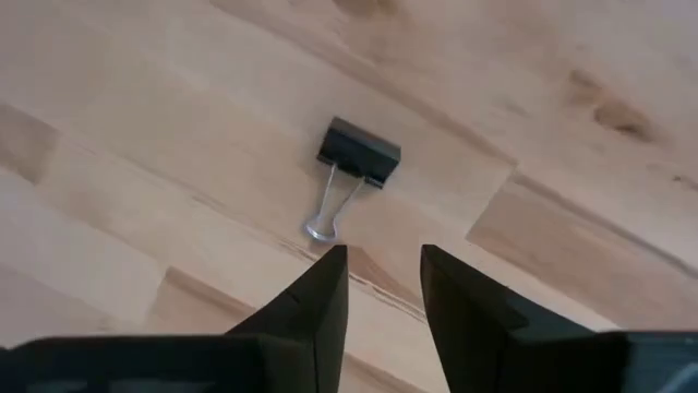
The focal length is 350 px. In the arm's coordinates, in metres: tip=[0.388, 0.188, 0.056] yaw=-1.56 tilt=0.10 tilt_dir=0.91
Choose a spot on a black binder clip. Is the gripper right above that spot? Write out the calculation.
Black binder clip: pixel (360, 153)
Where the gripper would land: (388, 204)
Gap right in the image ≈ -0.013 m
Gap up in the image ≈ 0.023 m
Image right, in the arm's axes = (cos(yaw), sin(yaw)) = (cos(-1.56), sin(-1.56)) = (0.011, -1.000)
Image up, in the arm's axes = (-sin(yaw), cos(yaw)) = (1.000, 0.011)
Move = gap right × image right + gap up × image up = -0.013 × (0.011, -1.000) + 0.023 × (1.000, 0.011) = (0.023, 0.013) m
Target = tip + move = (0.388, 0.188) + (0.023, 0.013) = (0.411, 0.201) m
Distance to move = √(0.023² + 0.013²) = 0.026 m
Lined up (within 0.02 m)? 0.026 ≥ 0.02, so no
